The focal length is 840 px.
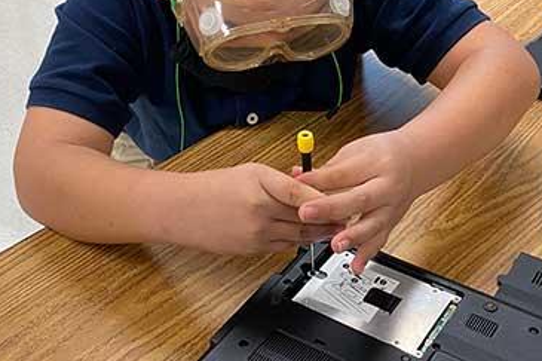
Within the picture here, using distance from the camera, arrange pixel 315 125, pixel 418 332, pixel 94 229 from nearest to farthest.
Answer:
1. pixel 418 332
2. pixel 94 229
3. pixel 315 125

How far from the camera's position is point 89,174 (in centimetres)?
77

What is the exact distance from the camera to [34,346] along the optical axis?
68cm

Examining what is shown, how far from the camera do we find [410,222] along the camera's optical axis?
2.56 ft

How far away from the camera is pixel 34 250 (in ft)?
2.55

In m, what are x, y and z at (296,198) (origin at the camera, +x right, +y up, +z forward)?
(0.02, -0.01, 0.67)

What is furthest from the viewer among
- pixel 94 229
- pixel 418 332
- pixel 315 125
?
pixel 315 125

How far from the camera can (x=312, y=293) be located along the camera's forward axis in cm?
68

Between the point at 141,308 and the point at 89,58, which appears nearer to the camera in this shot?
the point at 141,308

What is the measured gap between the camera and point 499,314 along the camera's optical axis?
2.15 feet

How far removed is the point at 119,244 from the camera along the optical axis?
0.77 m

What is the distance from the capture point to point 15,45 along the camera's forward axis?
2483 mm

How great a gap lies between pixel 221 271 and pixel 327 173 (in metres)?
0.13

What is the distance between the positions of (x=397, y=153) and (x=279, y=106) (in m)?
0.24

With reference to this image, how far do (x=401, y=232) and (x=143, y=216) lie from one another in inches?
9.1

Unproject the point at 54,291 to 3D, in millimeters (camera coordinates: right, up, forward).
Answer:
(-182, -93, 730)

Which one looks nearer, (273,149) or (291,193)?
(291,193)

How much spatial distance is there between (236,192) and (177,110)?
1.09 ft

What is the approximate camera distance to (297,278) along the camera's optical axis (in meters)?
0.69

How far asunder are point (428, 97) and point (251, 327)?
16.3 inches

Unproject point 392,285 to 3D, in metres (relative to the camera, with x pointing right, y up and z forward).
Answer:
(0.10, -0.09, 0.68)

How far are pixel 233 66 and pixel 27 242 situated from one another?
9.9 inches

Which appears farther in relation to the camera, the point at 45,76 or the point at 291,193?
the point at 45,76
